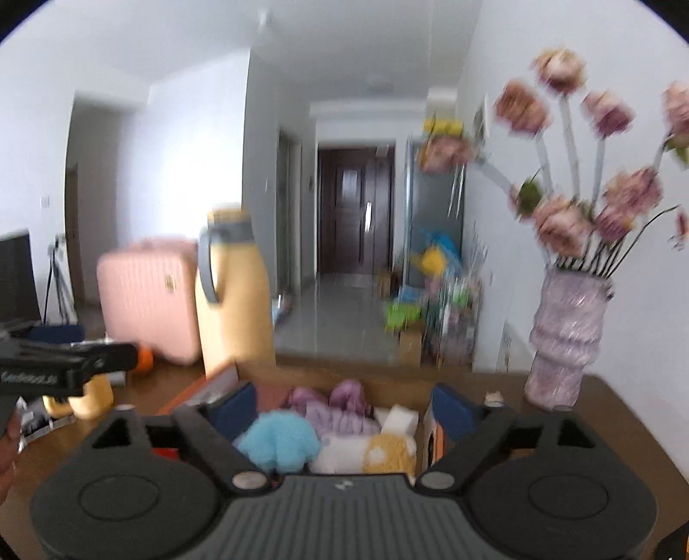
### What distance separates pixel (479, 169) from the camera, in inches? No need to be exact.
81 in.

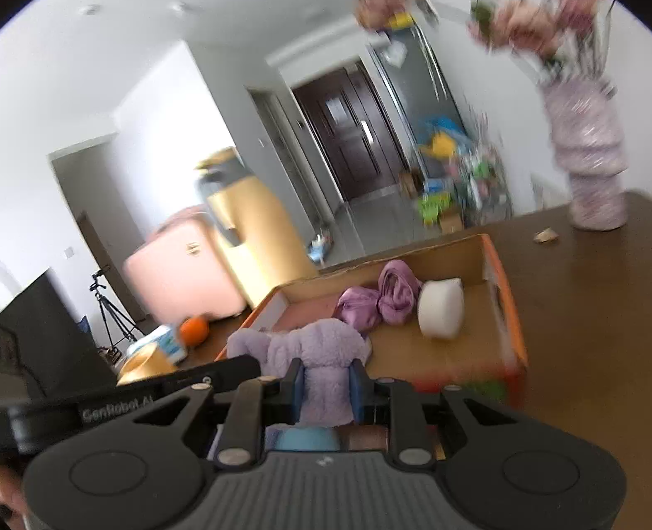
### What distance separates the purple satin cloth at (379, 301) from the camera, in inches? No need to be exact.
16 in.

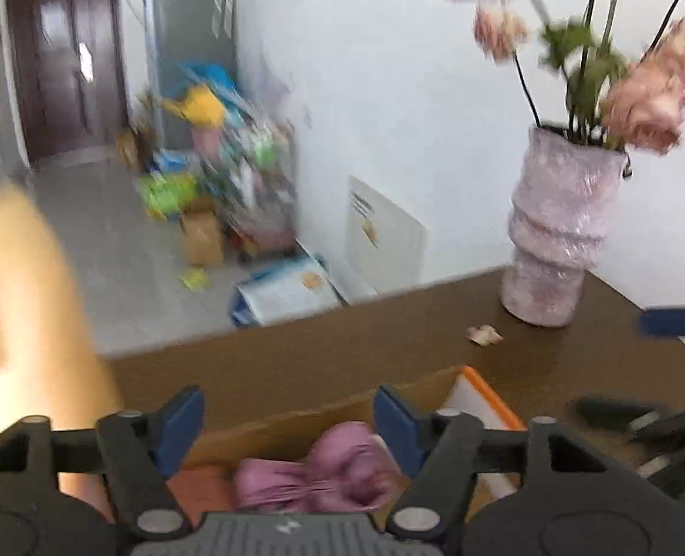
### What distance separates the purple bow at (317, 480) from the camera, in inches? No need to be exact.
12 in.

